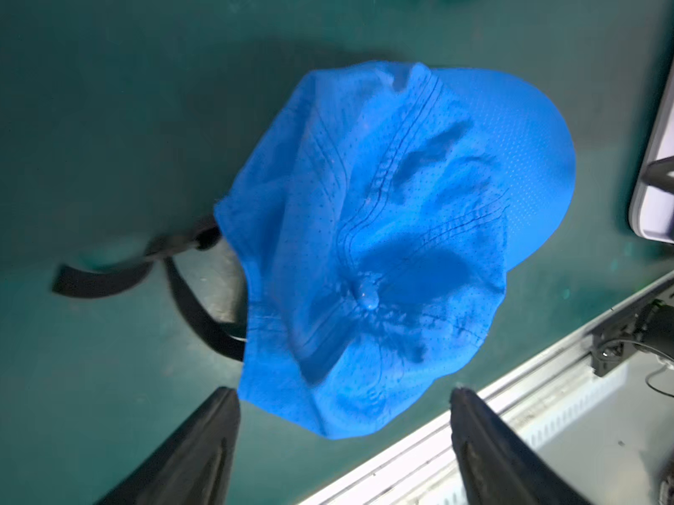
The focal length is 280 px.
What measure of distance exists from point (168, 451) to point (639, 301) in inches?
20.65

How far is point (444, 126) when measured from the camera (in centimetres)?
14.8

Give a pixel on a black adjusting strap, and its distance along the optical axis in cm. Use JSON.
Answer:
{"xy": [97, 282], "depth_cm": 15.8}

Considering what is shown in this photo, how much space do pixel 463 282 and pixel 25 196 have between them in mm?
221

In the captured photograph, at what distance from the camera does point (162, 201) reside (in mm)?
160

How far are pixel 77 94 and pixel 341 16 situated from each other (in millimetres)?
147

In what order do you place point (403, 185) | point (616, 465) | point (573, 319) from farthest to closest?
point (616, 465) → point (573, 319) → point (403, 185)

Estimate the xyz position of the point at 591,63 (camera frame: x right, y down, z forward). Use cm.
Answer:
(23.4, -16.3, 24.9)

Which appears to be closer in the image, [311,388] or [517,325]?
[311,388]

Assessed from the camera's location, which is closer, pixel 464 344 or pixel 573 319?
pixel 464 344

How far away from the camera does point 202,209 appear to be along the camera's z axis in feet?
0.549

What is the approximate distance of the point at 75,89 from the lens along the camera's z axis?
0.137 m

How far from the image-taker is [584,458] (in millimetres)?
404

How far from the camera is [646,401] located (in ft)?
1.431

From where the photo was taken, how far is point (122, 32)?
137mm

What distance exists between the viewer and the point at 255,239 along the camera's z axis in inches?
5.52

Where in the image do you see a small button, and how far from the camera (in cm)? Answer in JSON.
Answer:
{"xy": [367, 298], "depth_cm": 13.8}

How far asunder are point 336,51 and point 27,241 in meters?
0.192

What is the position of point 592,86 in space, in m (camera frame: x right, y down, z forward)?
(0.240, -0.147, 0.255)
